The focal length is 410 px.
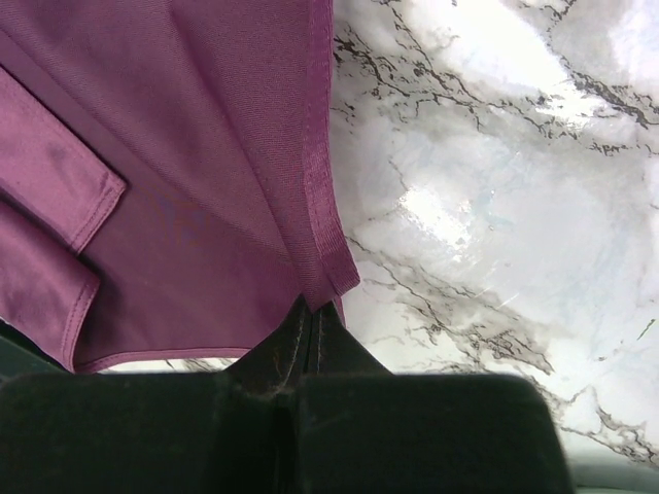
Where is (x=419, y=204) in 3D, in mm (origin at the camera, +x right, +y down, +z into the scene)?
(37, -19, 171)

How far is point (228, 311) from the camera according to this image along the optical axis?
19.0cm

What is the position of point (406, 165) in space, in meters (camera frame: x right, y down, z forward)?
(0.030, -0.034, 0.163)

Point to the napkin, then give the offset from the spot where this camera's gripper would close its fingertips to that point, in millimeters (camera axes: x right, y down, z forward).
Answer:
(185, 154), offset (-47, -54, -4)

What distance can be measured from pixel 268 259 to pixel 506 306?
0.115 metres

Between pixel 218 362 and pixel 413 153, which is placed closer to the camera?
pixel 413 153

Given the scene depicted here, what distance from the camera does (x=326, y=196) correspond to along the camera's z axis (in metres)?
0.130

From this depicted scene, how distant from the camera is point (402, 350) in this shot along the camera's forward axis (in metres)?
0.218

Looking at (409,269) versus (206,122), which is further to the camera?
(409,269)

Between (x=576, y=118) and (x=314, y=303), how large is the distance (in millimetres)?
115

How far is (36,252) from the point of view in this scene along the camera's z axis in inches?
7.23

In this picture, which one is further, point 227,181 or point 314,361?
point 227,181

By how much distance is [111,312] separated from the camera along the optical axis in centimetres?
20.6

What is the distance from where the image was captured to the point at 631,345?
0.639 ft

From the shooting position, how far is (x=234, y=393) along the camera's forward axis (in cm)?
4.1

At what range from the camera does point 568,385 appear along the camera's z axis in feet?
0.703

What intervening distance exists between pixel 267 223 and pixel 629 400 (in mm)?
214

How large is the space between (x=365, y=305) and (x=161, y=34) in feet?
0.469
